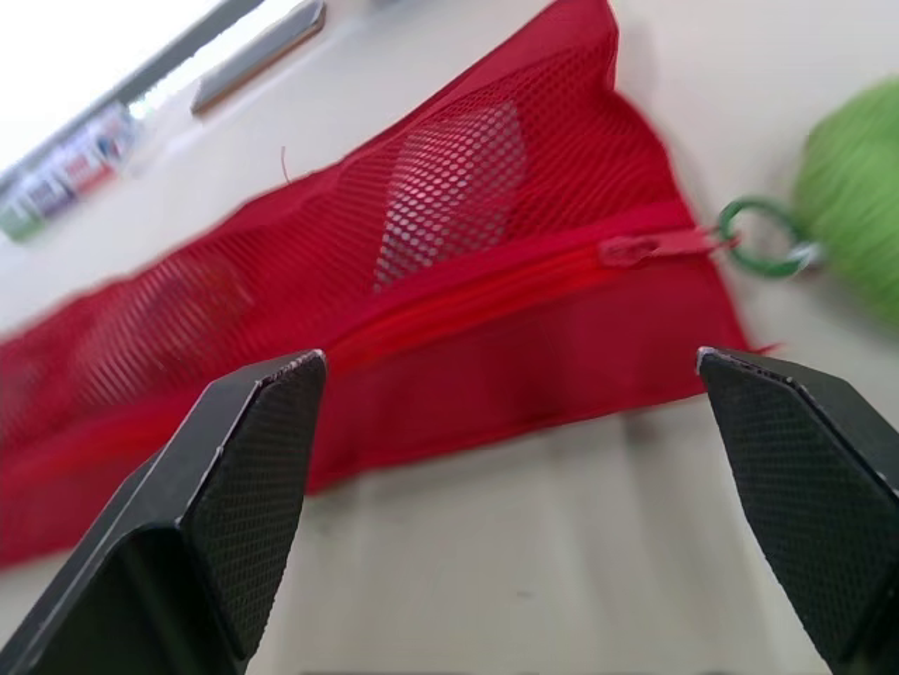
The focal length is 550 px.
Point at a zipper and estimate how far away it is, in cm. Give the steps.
Location: (431, 317)
Endpoints: (510, 268), (523, 308)
Size in pixels = sqrt((523 - 510)^2 + (308 - 268)^2) = 42 px
Actual size ≈ 1.0 cm
Distance = focal length * actual size / size in pixels = 550 * 1.0 / 42 = 13.1 cm
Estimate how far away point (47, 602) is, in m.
0.051
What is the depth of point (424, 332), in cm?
14.1
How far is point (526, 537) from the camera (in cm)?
13.1
